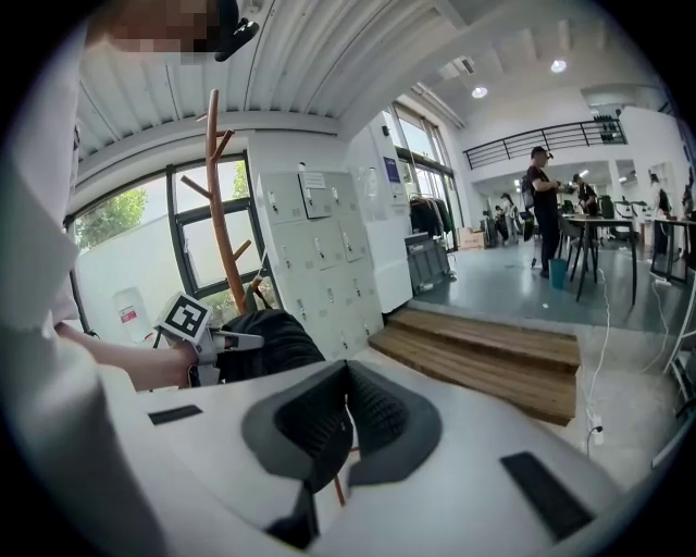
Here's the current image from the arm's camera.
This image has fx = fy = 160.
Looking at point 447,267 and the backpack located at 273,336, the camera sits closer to the backpack located at 273,336.
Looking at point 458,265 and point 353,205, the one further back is point 458,265.
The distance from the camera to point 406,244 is 2.0 meters.
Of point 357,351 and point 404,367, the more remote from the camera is point 357,351.
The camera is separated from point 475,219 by 4.8 meters.
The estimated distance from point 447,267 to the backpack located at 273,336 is 3.0 meters.
